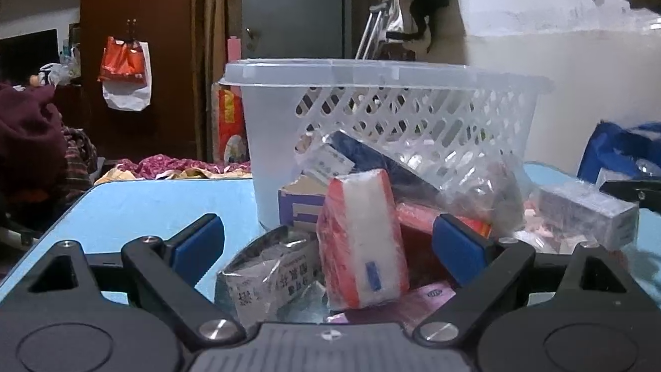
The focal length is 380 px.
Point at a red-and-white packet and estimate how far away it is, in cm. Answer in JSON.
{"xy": [363, 240], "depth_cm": 14.2}
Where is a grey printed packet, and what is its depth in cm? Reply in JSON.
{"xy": [272, 274], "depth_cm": 17.3}
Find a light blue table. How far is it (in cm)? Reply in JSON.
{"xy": [151, 204], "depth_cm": 32.8}
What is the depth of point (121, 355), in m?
0.048
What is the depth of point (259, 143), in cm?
26.3
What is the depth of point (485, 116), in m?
0.283
